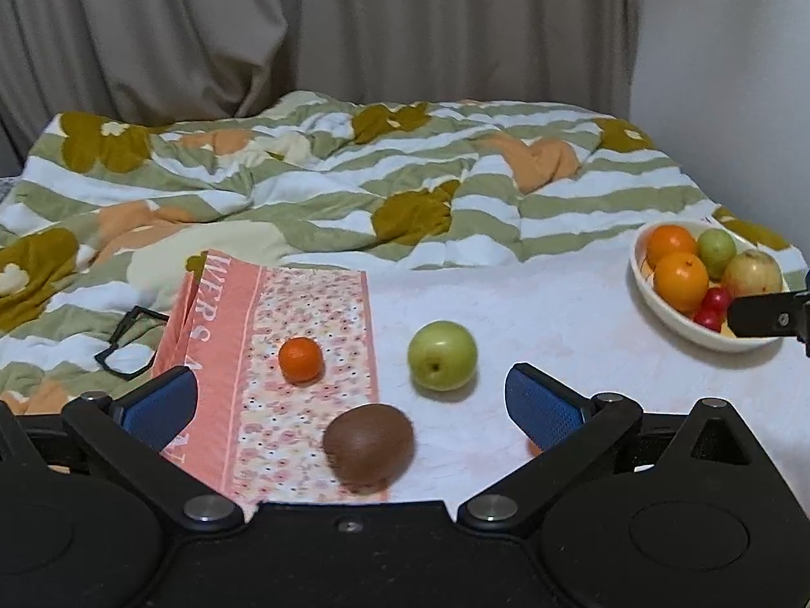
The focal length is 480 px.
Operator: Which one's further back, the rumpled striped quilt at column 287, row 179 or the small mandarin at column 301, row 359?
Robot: The rumpled striped quilt.
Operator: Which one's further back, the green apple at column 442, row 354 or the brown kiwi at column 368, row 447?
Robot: The green apple.
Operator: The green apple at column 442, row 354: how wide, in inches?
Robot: 2.1 in.
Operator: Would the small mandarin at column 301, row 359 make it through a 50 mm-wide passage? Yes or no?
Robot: Yes.
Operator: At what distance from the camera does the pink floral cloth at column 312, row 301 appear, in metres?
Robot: 0.462 m.
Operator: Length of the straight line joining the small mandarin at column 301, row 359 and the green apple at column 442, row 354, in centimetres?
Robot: 11.1 cm.
